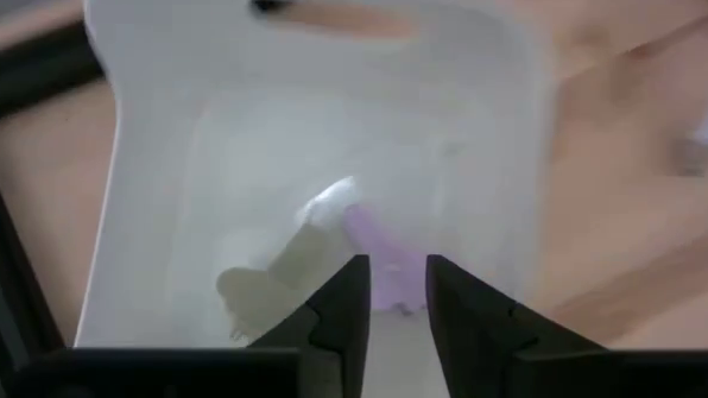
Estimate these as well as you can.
The segment joining the white bin at (162, 225) and the spot at pixel (556, 280) has a length of 192 millimeters.
The segment joining the spot at pixel (683, 127) and the stapler remover at (368, 228) has a length of 178 millimeters.
The segment joining the spot at pixel (503, 278) and the spot at pixel (509, 181) has a length of 49 millimeters.
